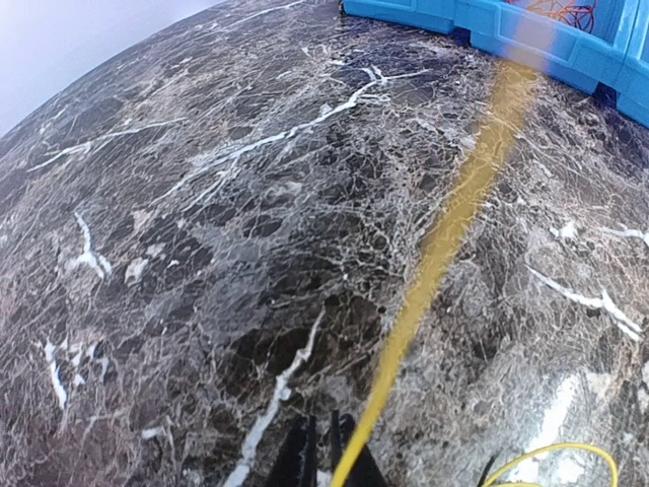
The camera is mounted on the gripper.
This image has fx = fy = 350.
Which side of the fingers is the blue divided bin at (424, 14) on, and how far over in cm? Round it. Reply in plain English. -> The left/right displacement of the blue divided bin at (424, 14) relative to the tool tip is 10 centimeters to the right.
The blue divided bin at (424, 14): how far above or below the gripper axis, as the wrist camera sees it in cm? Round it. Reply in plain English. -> In the wrist view, the vertical jog that puts the tool tip in line with the blue divided bin at (424, 14) is 18 centimeters up.
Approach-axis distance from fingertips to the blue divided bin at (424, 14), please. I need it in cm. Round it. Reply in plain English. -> The approach depth from the fingertips to the blue divided bin at (424, 14) is about 27 centimeters.
